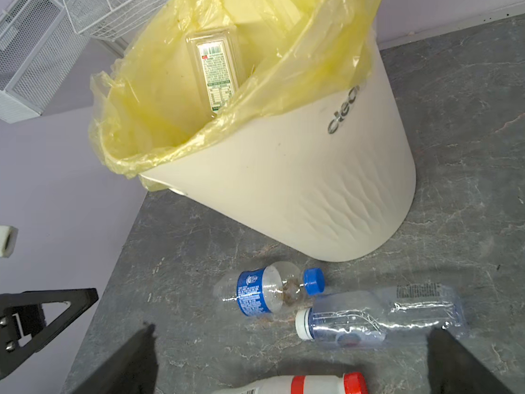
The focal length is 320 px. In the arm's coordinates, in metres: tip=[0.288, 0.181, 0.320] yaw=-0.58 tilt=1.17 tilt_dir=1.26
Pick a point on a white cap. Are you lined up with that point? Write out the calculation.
White cap: at (302, 318)
Spot straight below the gripper: (454, 386)
Offset right in the image ≈ -0.144 m
Offset up in the image ≈ 0.066 m
Image right, in the arm's axes = (cos(yaw), sin(yaw)) = (cos(-0.58), sin(-0.58)) = (0.836, -0.548)
Image up, in the arm's axes = (-sin(yaw), cos(yaw)) = (0.548, 0.836)
Move = offset right · image right + offset up · image up = -0.144 · (0.836, -0.548) + 0.066 · (0.548, 0.836) = (-0.084, 0.134) m
New position = tip + move = (0.288, 0.181) + (-0.084, 0.134) = (0.204, 0.315) m
Distance to move = √((-0.084)² + 0.134²) = 0.158 m
Lined up (within 0.02 m)? 0.158 ≥ 0.02, so no
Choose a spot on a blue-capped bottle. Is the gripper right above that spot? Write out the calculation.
Blue-capped bottle: at (271, 288)
Spot straight below the gripper: (454, 386)
Offset right in the image ≈ -0.183 m
Offset up in the image ≈ 0.102 m
Image right, in the arm's axes = (cos(yaw), sin(yaw)) = (cos(-0.58), sin(-0.58)) = (0.836, -0.548)
Image up, in the arm's axes = (-sin(yaw), cos(yaw)) = (0.548, 0.836)
Move = offset right · image right + offset up · image up = -0.183 · (0.836, -0.548) + 0.102 · (0.548, 0.836) = (-0.097, 0.186) m
New position = tip + move = (0.288, 0.181) + (-0.097, 0.186) = (0.191, 0.367) m
Distance to move = √((-0.097)² + 0.186²) = 0.210 m
Lined up (within 0.02 m)? 0.210 ≥ 0.02, so no
